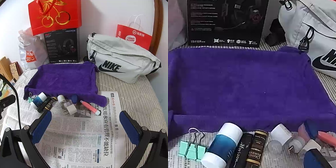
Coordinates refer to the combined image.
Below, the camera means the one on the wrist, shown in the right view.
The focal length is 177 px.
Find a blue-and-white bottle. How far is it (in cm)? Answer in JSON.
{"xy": [223, 147], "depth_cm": 25.1}
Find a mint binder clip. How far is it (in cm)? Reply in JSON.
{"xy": [191, 148], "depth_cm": 26.2}
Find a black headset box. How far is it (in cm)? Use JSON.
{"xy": [230, 6], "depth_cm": 40.6}
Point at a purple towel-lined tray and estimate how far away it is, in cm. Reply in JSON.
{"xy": [242, 84], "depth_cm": 38.6}
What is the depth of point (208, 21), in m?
0.435
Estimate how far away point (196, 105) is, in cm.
33.5
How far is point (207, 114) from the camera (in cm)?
32.4
